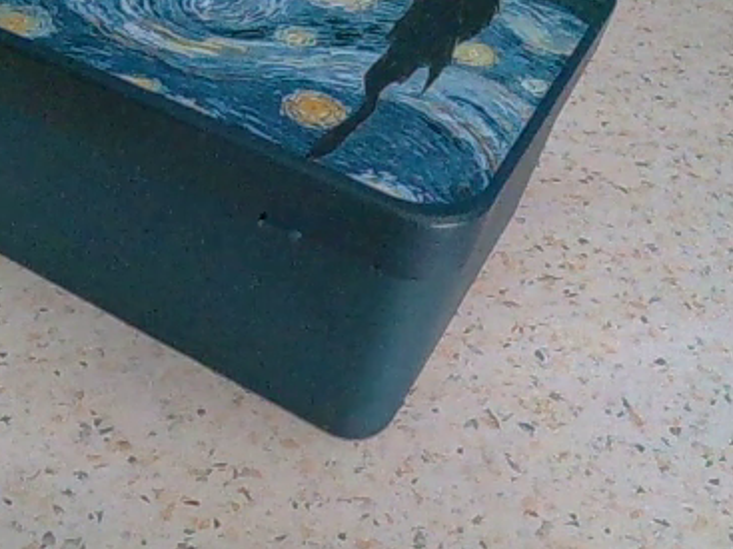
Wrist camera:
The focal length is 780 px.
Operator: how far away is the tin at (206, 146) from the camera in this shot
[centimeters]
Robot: 15.1
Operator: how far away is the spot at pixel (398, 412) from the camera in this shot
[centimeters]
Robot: 20.3
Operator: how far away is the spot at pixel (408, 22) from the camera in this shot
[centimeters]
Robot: 18.9
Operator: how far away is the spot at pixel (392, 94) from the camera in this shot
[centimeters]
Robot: 16.7
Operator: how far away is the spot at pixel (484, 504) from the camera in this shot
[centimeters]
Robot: 18.9
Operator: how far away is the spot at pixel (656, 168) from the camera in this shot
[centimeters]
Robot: 30.3
